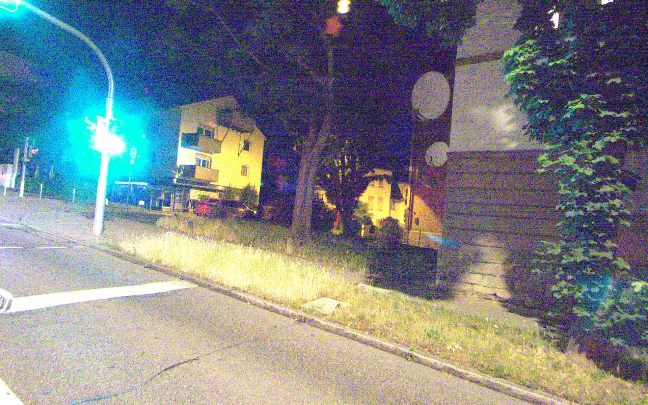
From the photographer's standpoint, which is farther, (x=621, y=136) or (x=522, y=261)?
(x=522, y=261)

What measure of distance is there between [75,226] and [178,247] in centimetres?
596

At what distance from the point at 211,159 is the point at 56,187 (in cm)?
1228

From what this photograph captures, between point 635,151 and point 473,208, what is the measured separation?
317 centimetres

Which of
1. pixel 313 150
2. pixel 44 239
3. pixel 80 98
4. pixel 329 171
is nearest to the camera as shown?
pixel 44 239

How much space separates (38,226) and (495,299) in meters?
12.5

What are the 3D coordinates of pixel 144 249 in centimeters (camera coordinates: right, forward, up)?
(-400, 737, -82)

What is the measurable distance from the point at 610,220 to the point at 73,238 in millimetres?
10940

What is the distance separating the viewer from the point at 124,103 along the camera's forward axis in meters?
35.6

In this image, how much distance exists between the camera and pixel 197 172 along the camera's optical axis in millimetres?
29356

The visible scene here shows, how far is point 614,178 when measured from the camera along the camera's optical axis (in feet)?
12.6

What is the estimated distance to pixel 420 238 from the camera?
58.3 feet

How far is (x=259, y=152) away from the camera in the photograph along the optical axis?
37929 mm

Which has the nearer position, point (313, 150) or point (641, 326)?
point (641, 326)

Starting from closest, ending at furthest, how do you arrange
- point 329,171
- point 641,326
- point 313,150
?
point 641,326 < point 313,150 < point 329,171

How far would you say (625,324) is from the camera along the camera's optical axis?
11.4ft

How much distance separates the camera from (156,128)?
103ft

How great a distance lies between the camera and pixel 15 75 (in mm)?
21728

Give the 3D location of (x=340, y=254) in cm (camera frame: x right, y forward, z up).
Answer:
(45, 1021, -127)

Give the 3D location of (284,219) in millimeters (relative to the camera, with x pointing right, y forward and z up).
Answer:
(-2489, 20111, -453)

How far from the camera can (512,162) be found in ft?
22.0

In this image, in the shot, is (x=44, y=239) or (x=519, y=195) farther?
(x=44, y=239)

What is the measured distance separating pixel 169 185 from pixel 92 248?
24748mm
